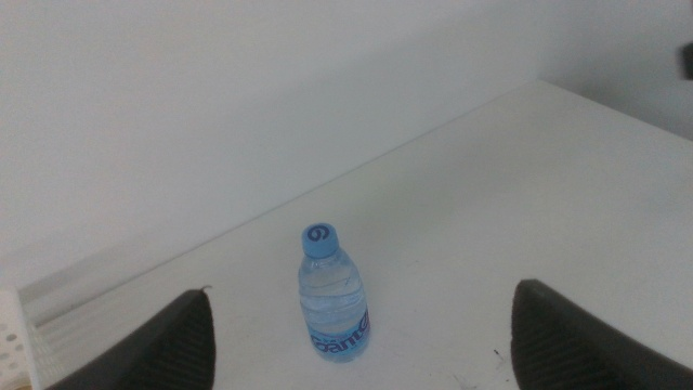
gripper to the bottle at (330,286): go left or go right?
left
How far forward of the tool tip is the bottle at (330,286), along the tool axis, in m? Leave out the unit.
0.268
